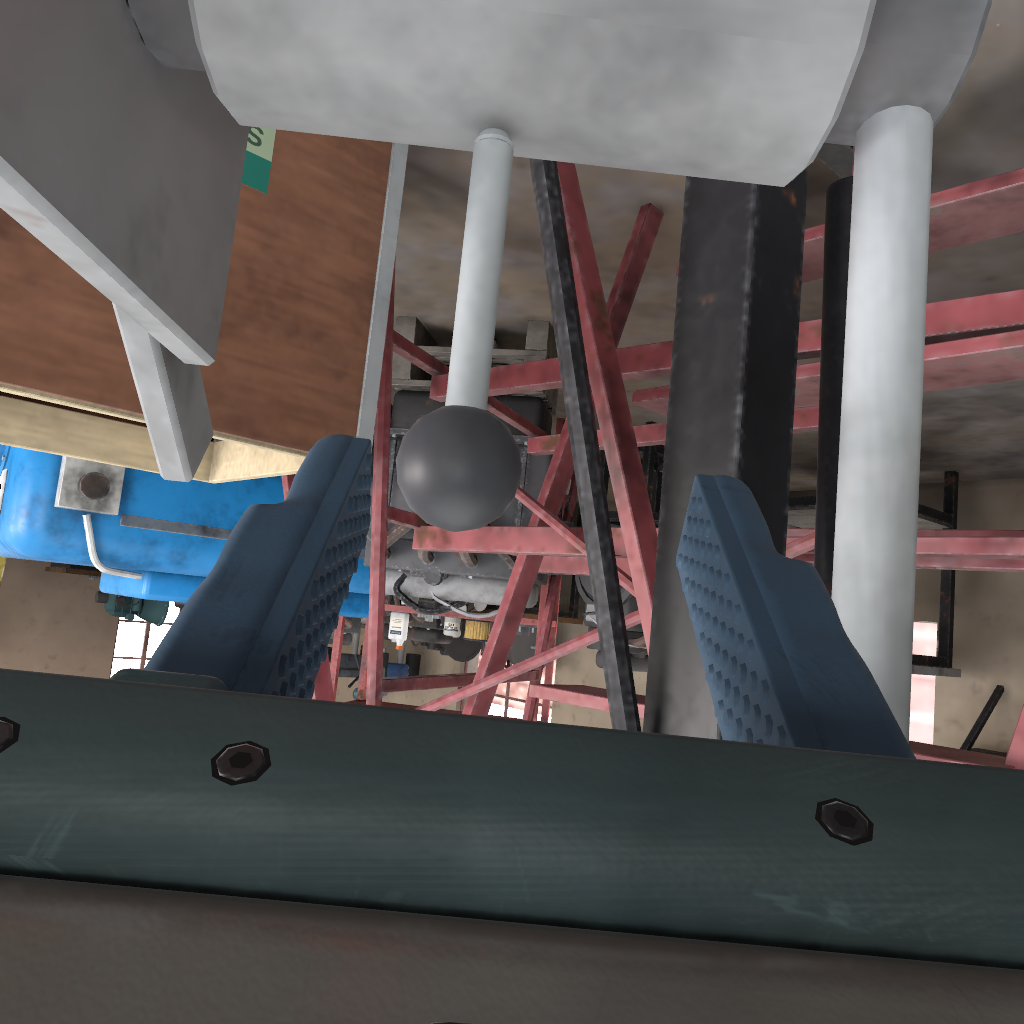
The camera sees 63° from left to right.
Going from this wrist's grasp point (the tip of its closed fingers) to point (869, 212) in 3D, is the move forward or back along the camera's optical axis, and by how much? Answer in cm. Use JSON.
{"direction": "forward", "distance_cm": 4.1}

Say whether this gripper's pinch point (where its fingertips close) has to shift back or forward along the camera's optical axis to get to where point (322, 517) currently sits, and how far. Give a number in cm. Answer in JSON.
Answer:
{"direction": "back", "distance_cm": 3.3}

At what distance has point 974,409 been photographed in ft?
10.39

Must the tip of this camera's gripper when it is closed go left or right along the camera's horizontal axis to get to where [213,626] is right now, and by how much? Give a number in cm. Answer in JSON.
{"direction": "left", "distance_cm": 4.0}

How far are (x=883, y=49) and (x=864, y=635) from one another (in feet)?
0.44

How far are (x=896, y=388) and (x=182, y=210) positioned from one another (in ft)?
0.65

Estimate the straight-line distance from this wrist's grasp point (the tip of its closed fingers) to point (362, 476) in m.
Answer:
0.03

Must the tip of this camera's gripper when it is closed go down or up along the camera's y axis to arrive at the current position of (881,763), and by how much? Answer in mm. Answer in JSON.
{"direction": "down", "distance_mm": 25}

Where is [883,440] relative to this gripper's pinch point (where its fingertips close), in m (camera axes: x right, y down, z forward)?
(0.083, -0.014, 0.031)

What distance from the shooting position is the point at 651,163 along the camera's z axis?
0.22 m

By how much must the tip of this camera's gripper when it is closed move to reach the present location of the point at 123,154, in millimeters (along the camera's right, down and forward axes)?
(-97, -85, 40)

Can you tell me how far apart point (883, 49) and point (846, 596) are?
12.7 cm

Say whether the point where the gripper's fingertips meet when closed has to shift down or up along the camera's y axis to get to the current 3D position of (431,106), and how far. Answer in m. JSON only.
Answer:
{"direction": "up", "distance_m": 0.096}

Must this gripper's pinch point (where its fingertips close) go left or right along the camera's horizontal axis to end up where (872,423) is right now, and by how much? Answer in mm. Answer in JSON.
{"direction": "right", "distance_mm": 81}

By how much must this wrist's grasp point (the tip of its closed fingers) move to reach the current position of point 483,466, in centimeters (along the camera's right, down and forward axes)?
(-0.9, -0.8, 2.1)

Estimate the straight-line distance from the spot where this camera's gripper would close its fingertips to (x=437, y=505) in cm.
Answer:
3.1

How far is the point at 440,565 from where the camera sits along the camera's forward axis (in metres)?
2.68

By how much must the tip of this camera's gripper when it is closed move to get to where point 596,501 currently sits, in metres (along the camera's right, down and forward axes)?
(0.068, -0.007, 0.550)

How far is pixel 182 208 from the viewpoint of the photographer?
0.24m

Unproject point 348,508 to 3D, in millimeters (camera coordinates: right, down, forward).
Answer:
(-27, -1, 139)
